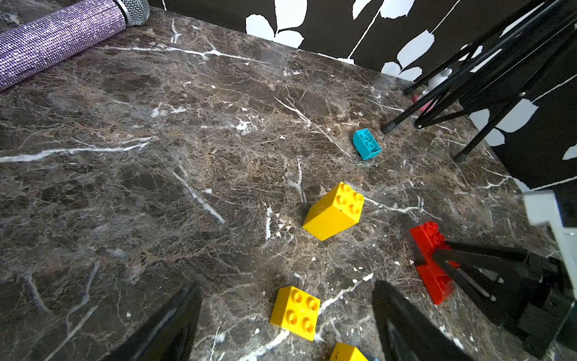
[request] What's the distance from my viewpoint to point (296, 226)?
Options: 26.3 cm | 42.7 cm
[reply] 26.3 cm
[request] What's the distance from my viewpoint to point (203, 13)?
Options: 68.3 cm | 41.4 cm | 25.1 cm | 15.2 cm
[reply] 41.4 cm
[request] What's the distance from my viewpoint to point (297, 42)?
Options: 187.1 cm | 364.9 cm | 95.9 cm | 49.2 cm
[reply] 49.2 cm
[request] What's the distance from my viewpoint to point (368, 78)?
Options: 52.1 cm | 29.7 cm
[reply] 52.1 cm
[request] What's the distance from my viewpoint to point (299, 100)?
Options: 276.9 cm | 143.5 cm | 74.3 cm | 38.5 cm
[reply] 38.5 cm
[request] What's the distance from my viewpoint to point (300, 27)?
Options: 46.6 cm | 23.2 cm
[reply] 46.6 cm
